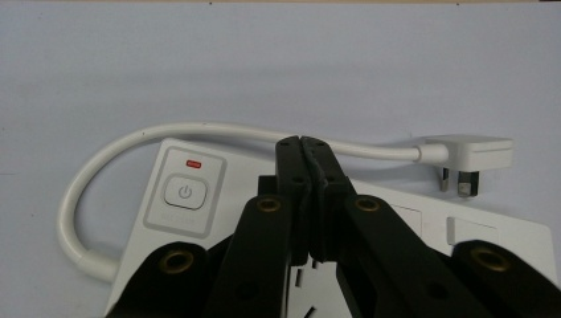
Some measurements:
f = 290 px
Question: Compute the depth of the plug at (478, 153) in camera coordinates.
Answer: The plug at (478, 153) sits about 15.2 centimeters away.

